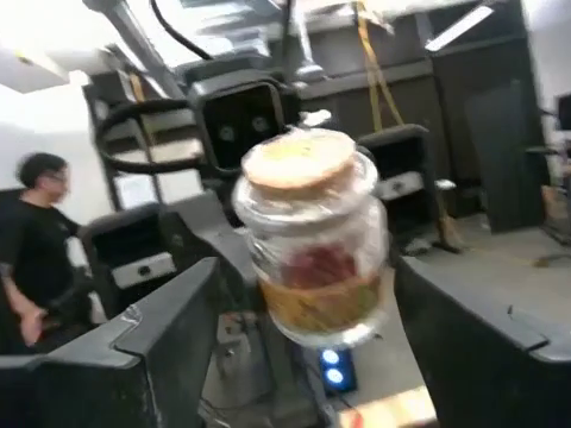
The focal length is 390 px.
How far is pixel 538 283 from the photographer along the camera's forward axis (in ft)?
10.630

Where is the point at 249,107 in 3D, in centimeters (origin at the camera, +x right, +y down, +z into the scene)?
(-1.9, -5.7, 20.6)

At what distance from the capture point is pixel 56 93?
349.0 cm

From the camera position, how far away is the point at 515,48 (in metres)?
4.701

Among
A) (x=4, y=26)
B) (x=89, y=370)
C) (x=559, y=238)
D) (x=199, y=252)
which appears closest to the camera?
(x=89, y=370)

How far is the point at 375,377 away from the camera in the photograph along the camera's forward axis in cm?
241.7

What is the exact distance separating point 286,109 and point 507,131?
5.230 metres

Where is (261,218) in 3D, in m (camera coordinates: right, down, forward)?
(-0.006, 0.001, 0.097)

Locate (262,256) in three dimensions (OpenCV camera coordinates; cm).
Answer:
(-0.7, 1.2, 11.0)

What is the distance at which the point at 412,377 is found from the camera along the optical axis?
2.337 m

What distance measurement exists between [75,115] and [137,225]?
3.952 meters

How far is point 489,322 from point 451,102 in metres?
5.405

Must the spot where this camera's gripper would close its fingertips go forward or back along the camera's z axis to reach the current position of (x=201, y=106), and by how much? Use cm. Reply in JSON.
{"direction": "forward", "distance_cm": 8.7}

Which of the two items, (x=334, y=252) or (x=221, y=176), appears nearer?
(x=334, y=252)

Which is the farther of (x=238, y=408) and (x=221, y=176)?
(x=238, y=408)

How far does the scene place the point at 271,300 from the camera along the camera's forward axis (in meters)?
0.118

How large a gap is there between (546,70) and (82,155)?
16.948ft

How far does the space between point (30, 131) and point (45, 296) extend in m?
2.341

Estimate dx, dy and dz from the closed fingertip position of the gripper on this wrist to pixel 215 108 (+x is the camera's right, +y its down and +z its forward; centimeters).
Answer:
(-4.5, -7.2, 8.9)

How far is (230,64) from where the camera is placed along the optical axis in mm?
250

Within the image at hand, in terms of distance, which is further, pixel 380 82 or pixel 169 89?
pixel 380 82

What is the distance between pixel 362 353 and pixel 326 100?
3.396 metres

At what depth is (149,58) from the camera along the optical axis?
10.702 ft

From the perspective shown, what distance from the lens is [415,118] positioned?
4962 mm

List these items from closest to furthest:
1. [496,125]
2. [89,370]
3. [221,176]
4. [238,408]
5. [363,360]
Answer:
1. [89,370]
2. [221,176]
3. [238,408]
4. [363,360]
5. [496,125]

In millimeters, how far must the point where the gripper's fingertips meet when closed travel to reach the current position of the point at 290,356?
516

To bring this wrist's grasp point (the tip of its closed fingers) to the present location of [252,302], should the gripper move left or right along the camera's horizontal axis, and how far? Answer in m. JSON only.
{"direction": "left", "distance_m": 0.019}
